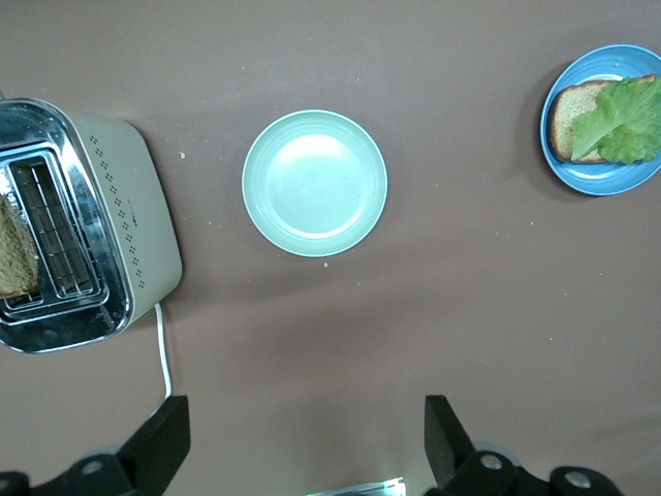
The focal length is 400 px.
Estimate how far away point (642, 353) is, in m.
0.647
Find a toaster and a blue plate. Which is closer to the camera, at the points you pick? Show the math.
Toaster: at (79, 180), depth ≈ 38.4 cm
Blue plate: at (614, 61), depth ≈ 55.0 cm
Compare the depths: 38.4 < 55.0
Closer: toaster
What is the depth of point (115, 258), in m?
0.405
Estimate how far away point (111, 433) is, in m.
0.637
